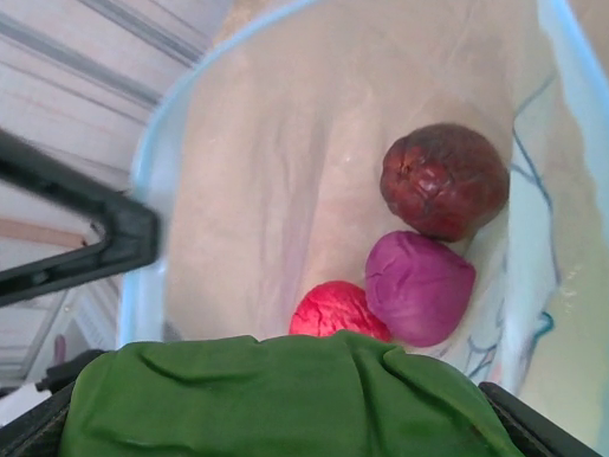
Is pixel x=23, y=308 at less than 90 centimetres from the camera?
yes
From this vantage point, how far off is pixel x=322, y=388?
8.0 centimetres
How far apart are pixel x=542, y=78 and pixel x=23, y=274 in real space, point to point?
34.3 centimetres
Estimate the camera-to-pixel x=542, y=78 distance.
33.5 centimetres
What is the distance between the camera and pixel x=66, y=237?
63.4 centimetres
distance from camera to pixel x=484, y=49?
36.4 centimetres
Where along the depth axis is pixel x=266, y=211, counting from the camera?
46.0 centimetres
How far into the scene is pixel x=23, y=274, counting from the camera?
12.2 centimetres
